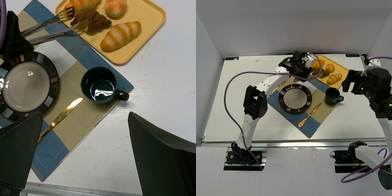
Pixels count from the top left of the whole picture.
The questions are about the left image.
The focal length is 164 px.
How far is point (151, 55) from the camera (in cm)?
47.2
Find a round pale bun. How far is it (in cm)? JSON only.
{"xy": [116, 4], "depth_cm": 48.2}
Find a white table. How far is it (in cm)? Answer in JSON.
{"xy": [175, 99], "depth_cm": 43.8}
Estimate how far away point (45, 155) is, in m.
0.466
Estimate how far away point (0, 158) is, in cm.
8.0
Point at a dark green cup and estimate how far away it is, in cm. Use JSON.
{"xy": [100, 84], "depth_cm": 47.1}
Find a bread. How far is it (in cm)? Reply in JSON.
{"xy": [93, 18], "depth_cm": 48.0}
